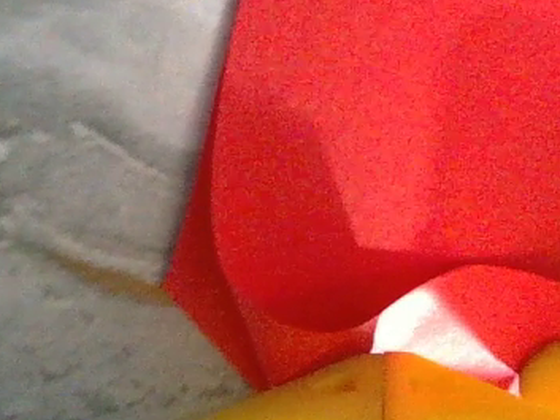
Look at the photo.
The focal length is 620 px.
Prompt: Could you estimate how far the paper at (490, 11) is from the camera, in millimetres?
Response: Approx. 72 millimetres.

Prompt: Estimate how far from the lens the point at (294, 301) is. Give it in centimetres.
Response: Approx. 7.6 centimetres.

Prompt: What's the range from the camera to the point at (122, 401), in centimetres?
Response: Approx. 7.1 centimetres.

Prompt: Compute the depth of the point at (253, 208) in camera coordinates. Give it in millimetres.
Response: Approx. 67 millimetres.

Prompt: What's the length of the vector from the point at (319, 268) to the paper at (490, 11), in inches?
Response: Approx. 1.5 inches.

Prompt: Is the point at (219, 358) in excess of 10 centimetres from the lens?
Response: No.

